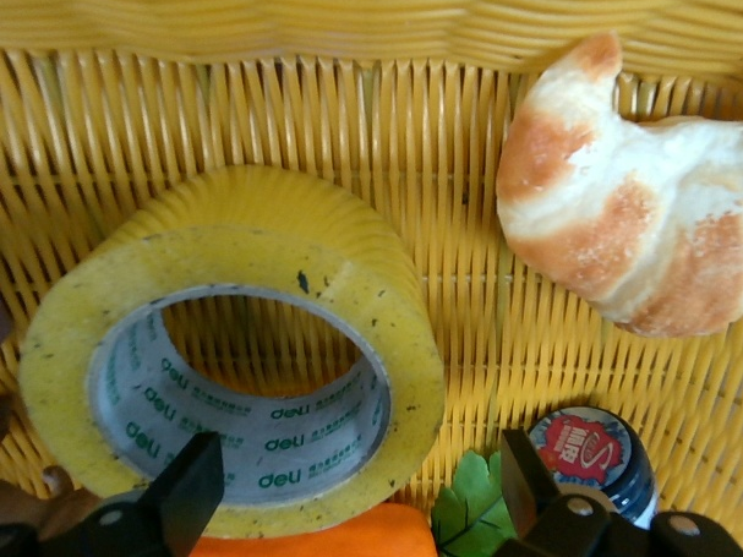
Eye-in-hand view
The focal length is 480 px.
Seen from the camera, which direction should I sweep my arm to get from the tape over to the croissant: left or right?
right
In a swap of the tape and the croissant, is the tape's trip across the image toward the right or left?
right
